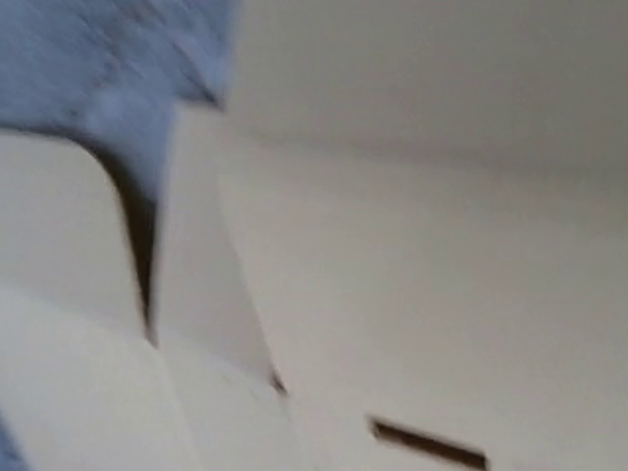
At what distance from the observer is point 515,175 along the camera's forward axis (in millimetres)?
87

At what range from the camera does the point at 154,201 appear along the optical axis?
0.563 ft

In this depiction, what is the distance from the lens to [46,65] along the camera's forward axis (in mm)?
171

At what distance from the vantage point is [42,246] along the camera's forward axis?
0.19 meters

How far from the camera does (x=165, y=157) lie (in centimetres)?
16.1

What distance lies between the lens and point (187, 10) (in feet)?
0.45

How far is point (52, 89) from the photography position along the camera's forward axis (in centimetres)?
17.5

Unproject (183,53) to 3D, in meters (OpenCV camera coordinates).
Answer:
(-0.023, -0.033, 0.142)

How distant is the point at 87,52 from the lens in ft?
0.52

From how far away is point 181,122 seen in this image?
151mm
